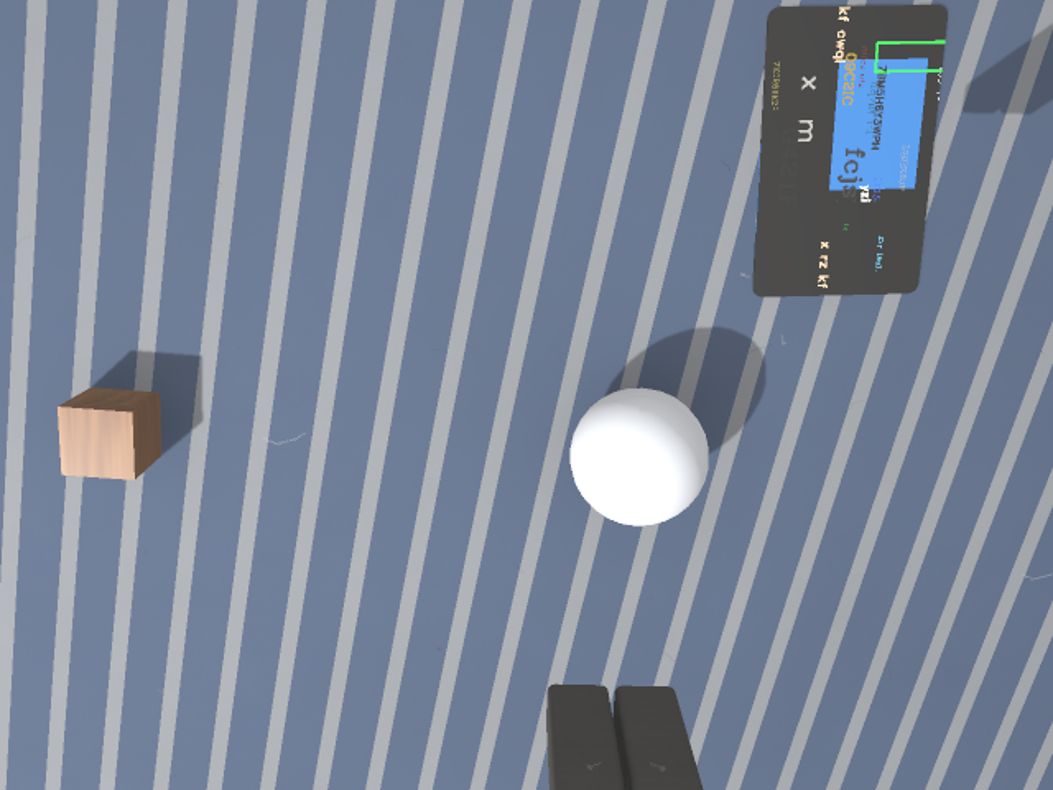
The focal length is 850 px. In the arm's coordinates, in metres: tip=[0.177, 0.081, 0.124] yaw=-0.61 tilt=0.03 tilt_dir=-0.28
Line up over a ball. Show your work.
Ball: at (639, 456)
Spot straight below the gripper: (546, 408)
Gap right in the picture ≈ 0.024 m
Gap up in the picture ≈ -0.001 m
Picture right, in the arm's axes = (cos(yaw), sin(yaw)) = (cos(-0.61), sin(-0.61)) = (0.820, -0.573)
Picture up, in the arm's axes = (-sin(yaw), cos(yaw)) = (0.573, 0.820)
Move = gap right × picture right + gap up × picture up = 0.024 × (0.820, -0.573) + (-0.001) × (0.573, 0.820) = (0.019, -0.015) m
New position = tip + move = (0.177, 0.081) + (0.019, -0.015) = (0.196, 0.066) m
Distance to move = √(0.019² + (-0.015)²) = 0.024 m
Lined up to begin with (within 0.02 m)? 0.024 ≥ 0.02, so no
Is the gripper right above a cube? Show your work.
Cube: at (109, 433)
Spot straight below the gripper: (546, 408)
Gap right in the picture ≈ -0.133 m
Gap up in the picture ≈ -0.004 m
Picture right, in the arm's axes = (cos(yaw), sin(yaw)) = (cos(-0.61), sin(-0.61)) = (0.820, -0.573)
Picture up, in the arm's axes = (-sin(yaw), cos(yaw)) = (0.573, 0.820)
Move = gap right × picture right + gap up × picture up = -0.133 × (0.820, -0.573) + (-0.004) × (0.573, 0.820) = (-0.111, 0.073) m
New position = tip + move = (0.177, 0.081) + (-0.111, 0.073) = (0.066, 0.154) m
Distance to move = √((-0.111)² + 0.073²) = 0.133 m
Lined up (within 0.02 m)? 0.133 ≥ 0.02, so no
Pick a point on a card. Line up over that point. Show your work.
Card: at (846, 148)
Spot straight below the gripper: (546, 408)
Gap right in the picture ≈ 0.090 m
Gap up in the picture ≈ 0.086 m
Picture right, in the arm's axes = (cos(yaw), sin(yaw)) = (cos(-0.61), sin(-0.61)) = (0.820, -0.573)
Picture up, in the arm's axes = (-sin(yaw), cos(yaw)) = (0.573, 0.820)
Move = gap right × picture right + gap up × picture up = 0.090 × (0.820, -0.573) + 0.086 × (0.573, 0.820) = (0.123, 0.019) m
New position = tip + move = (0.177, 0.081) + (0.123, 0.019) = (0.300, 0.100) m
Distance to move = √(0.123² + 0.019²) = 0.124 m
Lined up to begin with (within 0.02 m)? 0.124 ≥ 0.02, so no
